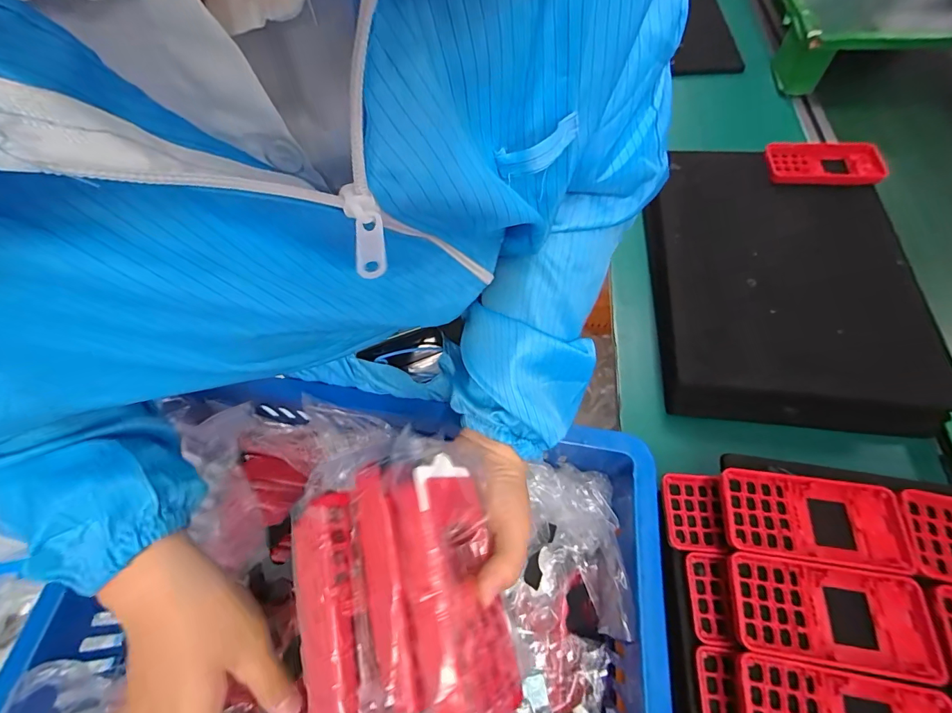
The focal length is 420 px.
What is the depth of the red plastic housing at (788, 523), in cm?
32.7
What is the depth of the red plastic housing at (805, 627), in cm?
30.0
